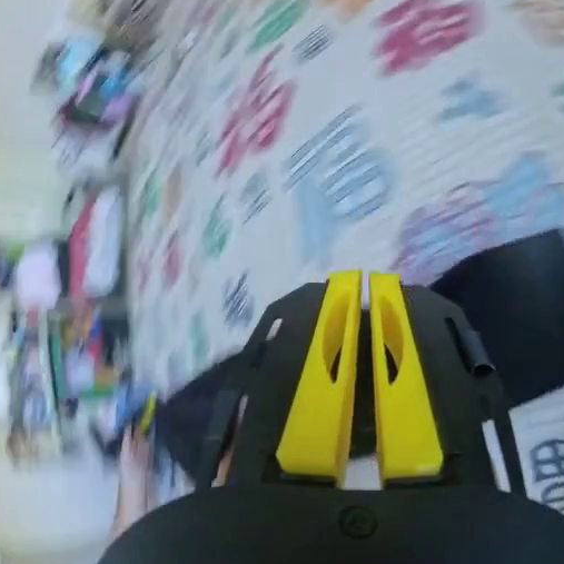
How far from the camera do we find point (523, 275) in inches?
7.16

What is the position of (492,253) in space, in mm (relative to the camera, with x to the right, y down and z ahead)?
(162, -23, 205)

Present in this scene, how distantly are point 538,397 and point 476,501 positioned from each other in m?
0.202

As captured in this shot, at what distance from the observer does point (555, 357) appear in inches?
6.35

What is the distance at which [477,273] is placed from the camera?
0.694 feet

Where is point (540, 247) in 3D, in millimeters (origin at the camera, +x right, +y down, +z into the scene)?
(186, -26, 175)

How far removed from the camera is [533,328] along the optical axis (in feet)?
0.580

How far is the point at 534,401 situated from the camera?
0.171 meters

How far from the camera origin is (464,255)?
0.221m

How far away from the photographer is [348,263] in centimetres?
30.8

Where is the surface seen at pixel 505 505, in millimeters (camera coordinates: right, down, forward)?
(37, 41, 37)

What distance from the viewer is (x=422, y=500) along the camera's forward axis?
0.043 m

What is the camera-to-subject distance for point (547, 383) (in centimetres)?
16.3
